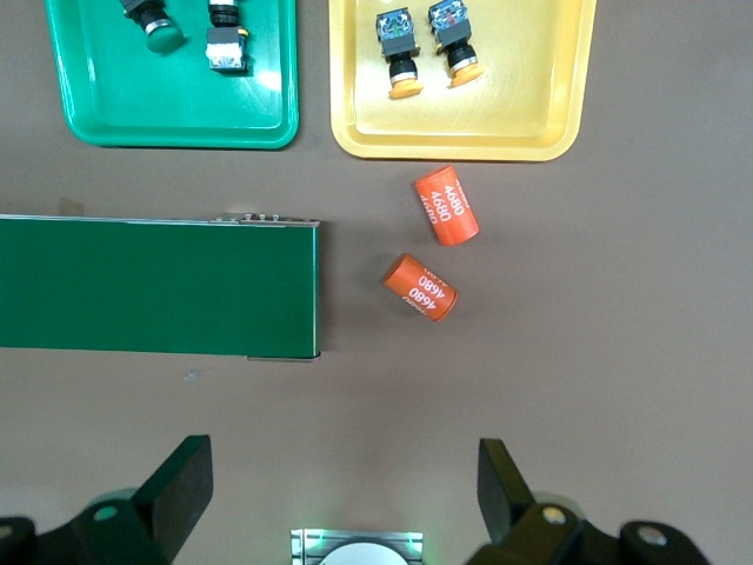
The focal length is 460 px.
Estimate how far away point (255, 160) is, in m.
0.523
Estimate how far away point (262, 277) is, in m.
0.491
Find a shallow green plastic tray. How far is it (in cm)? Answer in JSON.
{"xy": [126, 94], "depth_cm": 50.3}
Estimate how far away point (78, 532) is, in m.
0.099
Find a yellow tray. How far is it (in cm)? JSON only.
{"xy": [515, 114], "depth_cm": 50.4}
